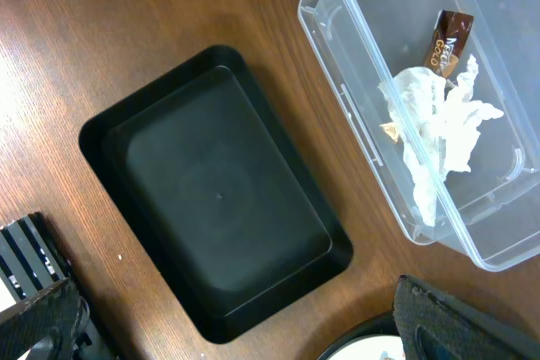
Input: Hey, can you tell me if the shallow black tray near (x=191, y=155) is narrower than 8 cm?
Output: No.
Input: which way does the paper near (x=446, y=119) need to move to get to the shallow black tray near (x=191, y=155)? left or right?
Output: Left.
